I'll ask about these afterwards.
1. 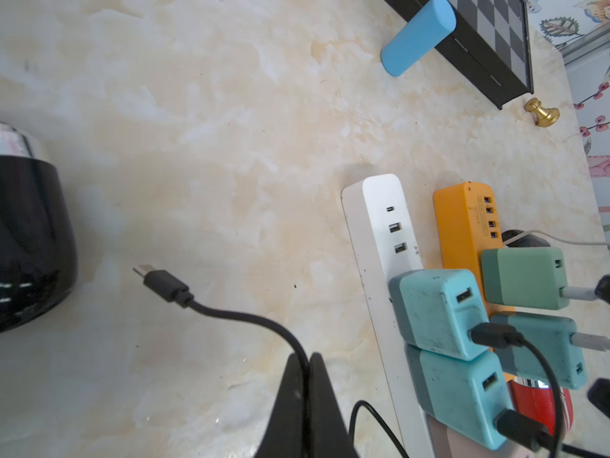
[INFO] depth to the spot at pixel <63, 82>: 4.9 inches
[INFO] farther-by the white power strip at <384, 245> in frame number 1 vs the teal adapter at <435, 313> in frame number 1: 1.4 inches
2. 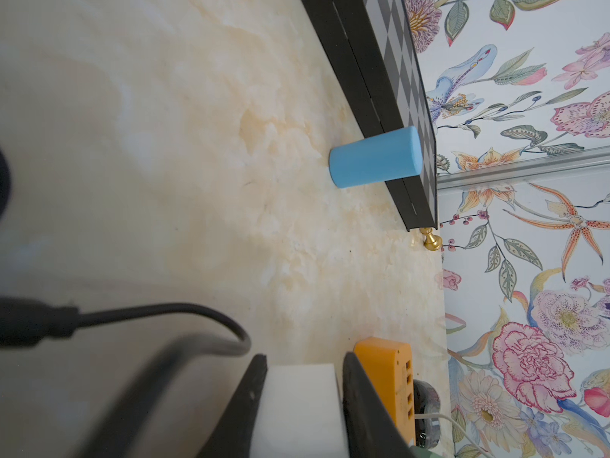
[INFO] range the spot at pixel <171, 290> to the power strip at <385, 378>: 6.1 inches
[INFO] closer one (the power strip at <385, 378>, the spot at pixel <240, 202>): the spot at pixel <240, 202>
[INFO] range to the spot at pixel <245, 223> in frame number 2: 4.5 inches
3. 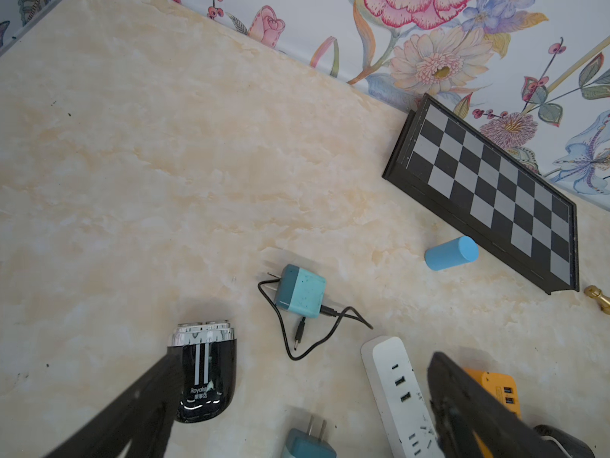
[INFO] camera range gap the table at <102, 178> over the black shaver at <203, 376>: 2.2 inches
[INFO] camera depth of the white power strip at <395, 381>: 10.2 inches
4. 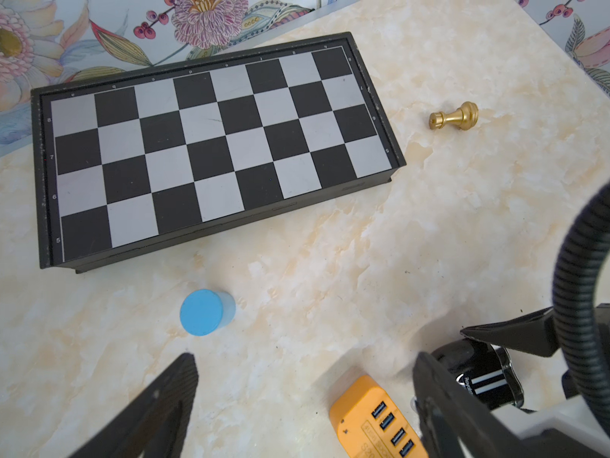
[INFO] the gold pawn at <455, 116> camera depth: 11.5 inches
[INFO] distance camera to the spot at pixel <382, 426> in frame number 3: 10.5 inches
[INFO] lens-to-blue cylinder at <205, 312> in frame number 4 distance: 7.2 inches
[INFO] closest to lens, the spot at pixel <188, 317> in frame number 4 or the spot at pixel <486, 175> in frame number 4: the spot at pixel <188, 317> in frame number 4
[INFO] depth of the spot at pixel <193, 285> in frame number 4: 9.5 inches
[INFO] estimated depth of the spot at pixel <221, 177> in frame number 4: 9.0 inches
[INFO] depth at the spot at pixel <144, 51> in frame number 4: 11.0 inches
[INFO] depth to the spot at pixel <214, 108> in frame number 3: 13.0 inches
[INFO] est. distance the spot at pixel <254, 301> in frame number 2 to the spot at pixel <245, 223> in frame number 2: 1.3 inches
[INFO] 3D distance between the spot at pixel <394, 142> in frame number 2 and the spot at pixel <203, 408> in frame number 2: 6.2 inches
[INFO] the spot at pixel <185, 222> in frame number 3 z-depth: 10.8 inches
